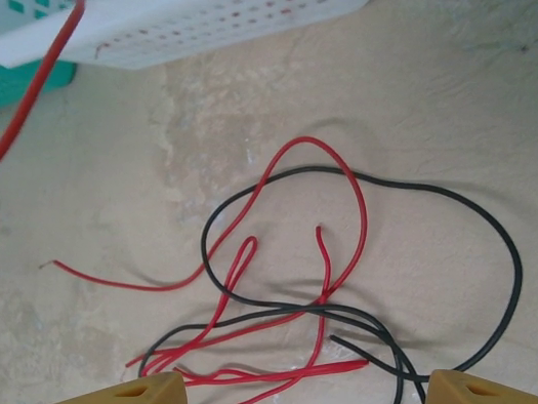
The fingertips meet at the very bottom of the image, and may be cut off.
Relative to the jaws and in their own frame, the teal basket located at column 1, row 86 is 24.3 cm to the left, 4.1 cm up and 26.8 cm forward.
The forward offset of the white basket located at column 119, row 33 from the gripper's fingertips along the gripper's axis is 12.6 cm.
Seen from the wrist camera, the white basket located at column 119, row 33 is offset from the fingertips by 8.2 cm to the left.
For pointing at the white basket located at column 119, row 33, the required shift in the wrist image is up.
